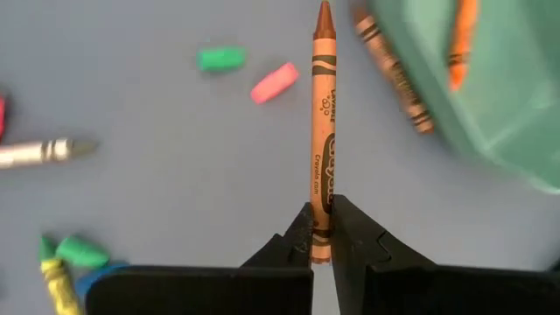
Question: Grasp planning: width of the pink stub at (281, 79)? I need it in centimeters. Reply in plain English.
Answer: The true width of the pink stub at (281, 79) is 1.2 cm.

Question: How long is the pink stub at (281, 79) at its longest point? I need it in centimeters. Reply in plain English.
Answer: Lengthwise, the pink stub at (281, 79) comes in at around 2.9 cm.

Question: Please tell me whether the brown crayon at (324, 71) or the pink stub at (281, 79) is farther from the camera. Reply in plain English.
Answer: In terms of distance to the camera, between the brown crayon at (324, 71) and the pink stub at (281, 79) the larger belongs to the pink stub.

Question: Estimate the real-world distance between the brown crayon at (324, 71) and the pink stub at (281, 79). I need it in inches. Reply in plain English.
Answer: Measured in 3D, the distance from the brown crayon at (324, 71) to the pink stub at (281, 79) is 2.6 in.

